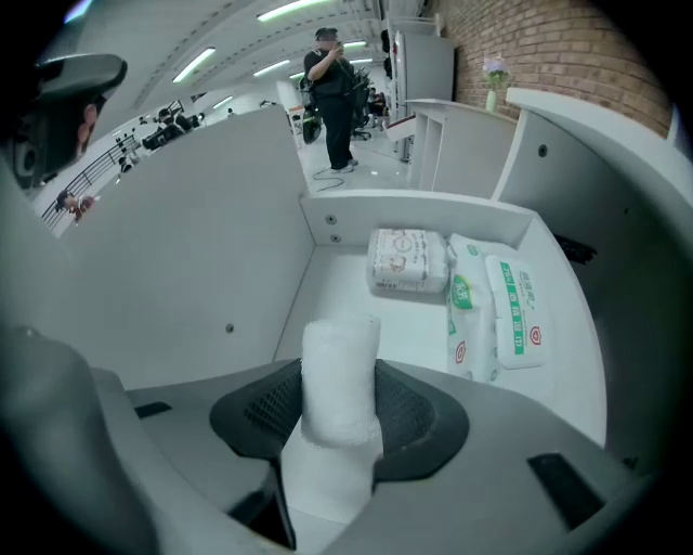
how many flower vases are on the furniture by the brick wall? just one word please one
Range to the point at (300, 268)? 20.6 cm, roughly.
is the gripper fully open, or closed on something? closed on something
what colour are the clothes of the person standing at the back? they're wearing black clothes.
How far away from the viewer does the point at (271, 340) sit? Approximately 15.5 cm.
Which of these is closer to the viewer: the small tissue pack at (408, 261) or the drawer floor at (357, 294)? The small tissue pack is nearer.
